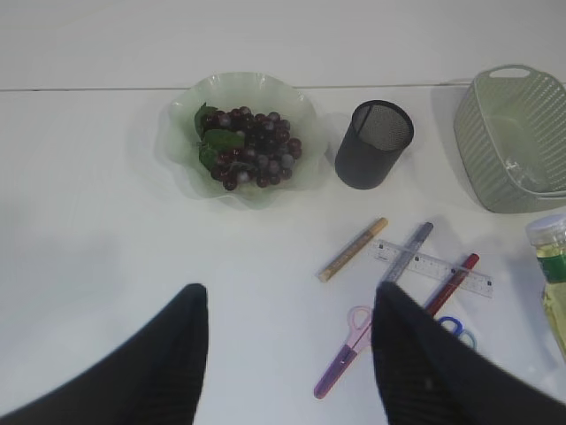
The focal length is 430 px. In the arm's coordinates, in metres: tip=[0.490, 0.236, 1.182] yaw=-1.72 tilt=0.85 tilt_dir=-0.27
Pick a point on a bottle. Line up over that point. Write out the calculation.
Bottle: at (553, 243)
Going straight down, the gripper lands at: (231, 393)
Offset right in the image ≈ 0.310 m
Offset up in the image ≈ 0.138 m
Image right, in the arm's axes = (cos(yaw), sin(yaw)) = (cos(-1.72), sin(-1.72)) = (-0.149, -0.989)
Image up, in the arm's axes = (-sin(yaw), cos(yaw)) = (0.989, -0.149)
Move = offset right * image right + offset up * image up = 0.310 * (-0.149, -0.989) + 0.138 * (0.989, -0.149) = (0.090, -0.327) m
Goal = tip + move = (0.490, 0.236) + (0.090, -0.327) = (0.580, -0.091) m
Length of the move = sqrt(0.090^2 + (-0.327)^2) = 0.339 m
Lined up before moving (within 0.02 m)? 0.339 >= 0.02, so no
